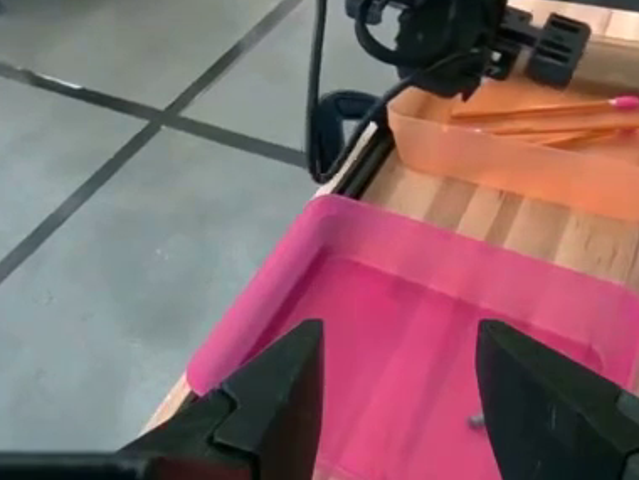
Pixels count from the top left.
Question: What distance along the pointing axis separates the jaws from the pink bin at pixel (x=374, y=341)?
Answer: 28.2 cm

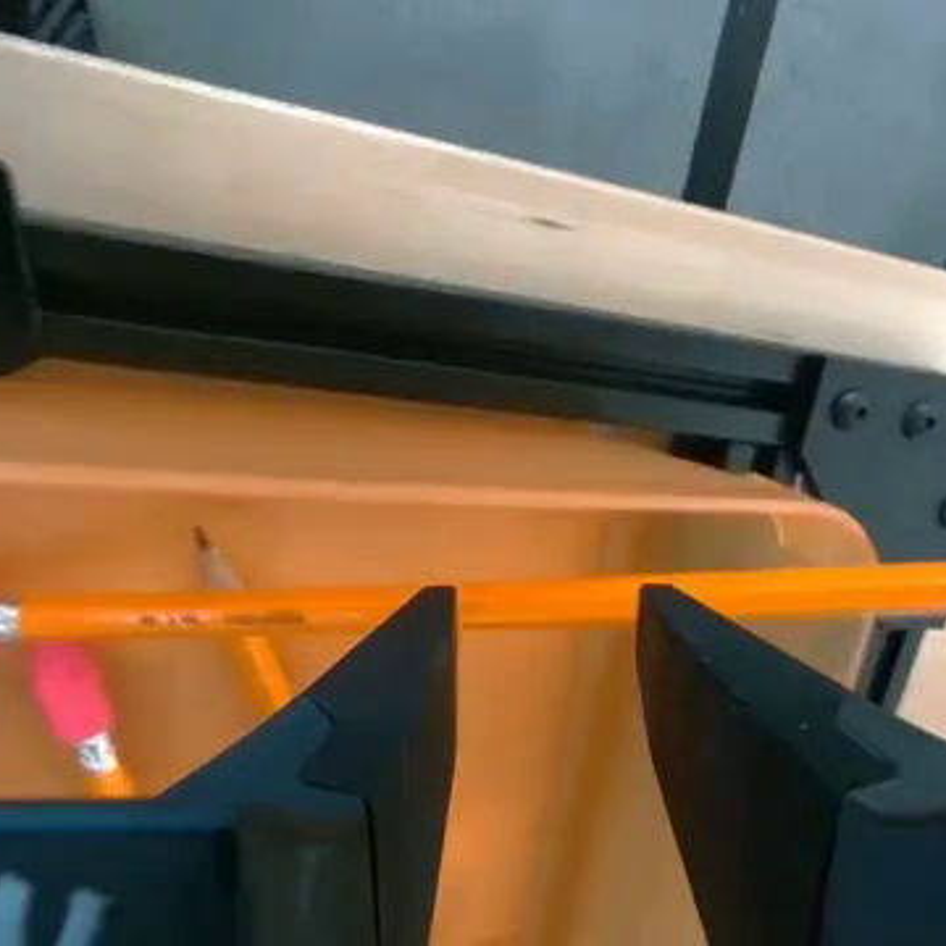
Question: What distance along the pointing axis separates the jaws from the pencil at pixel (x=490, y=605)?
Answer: 1.9 cm

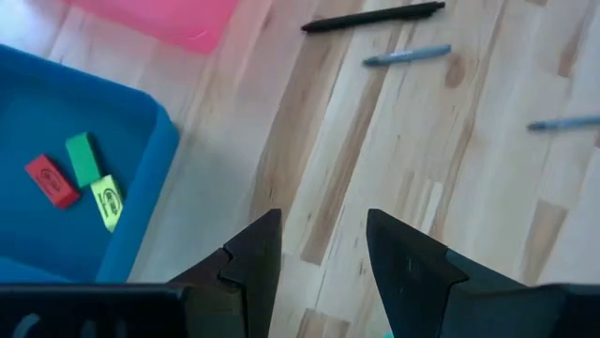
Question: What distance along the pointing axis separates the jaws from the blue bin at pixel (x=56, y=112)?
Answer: 18.7 cm

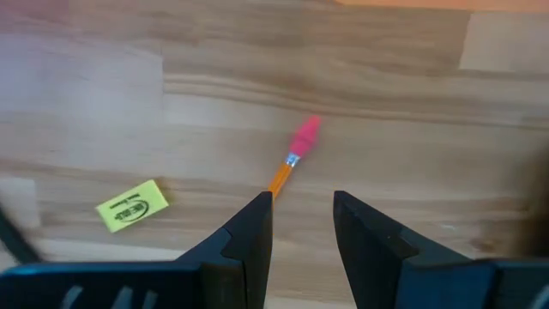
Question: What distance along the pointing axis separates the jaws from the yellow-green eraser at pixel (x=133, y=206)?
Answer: 6.0 cm

